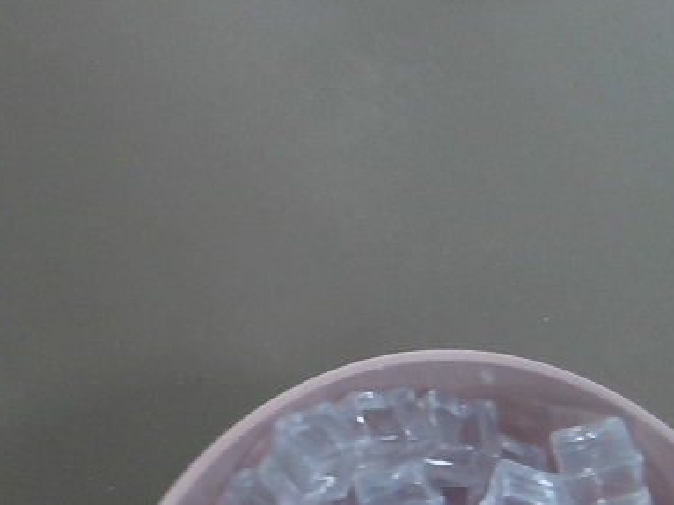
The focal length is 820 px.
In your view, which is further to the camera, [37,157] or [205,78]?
[205,78]

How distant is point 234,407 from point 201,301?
0.046 meters

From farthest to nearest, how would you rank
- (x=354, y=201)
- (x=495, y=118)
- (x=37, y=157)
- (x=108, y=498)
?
(x=495, y=118) → (x=354, y=201) → (x=37, y=157) → (x=108, y=498)

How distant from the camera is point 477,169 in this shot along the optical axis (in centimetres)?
38.9

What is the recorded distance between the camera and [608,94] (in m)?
0.425

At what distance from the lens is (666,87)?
43.6 centimetres

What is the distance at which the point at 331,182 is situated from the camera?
368 mm

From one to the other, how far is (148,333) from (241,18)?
0.165m

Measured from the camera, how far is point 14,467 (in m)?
0.286

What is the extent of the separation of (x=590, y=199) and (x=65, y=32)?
0.253 metres

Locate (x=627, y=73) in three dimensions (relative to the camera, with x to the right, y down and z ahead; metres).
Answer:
(0.145, -0.090, 0.434)

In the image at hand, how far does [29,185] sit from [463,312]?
19.1cm

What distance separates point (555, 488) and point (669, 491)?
37 mm

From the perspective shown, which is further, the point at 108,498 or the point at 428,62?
the point at 428,62

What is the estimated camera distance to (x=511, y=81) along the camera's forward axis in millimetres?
415

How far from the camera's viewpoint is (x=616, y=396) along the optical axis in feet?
0.827

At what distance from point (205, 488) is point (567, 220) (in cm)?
23.6

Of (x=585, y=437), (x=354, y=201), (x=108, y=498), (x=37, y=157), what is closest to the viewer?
(x=585, y=437)

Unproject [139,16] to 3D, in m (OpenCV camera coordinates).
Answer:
(-0.092, -0.110, 0.382)

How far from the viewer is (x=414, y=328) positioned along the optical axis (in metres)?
0.347

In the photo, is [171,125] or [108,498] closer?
[108,498]

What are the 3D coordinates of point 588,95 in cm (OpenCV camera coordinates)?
(12.3, -7.7, 42.2)

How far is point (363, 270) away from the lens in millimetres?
353
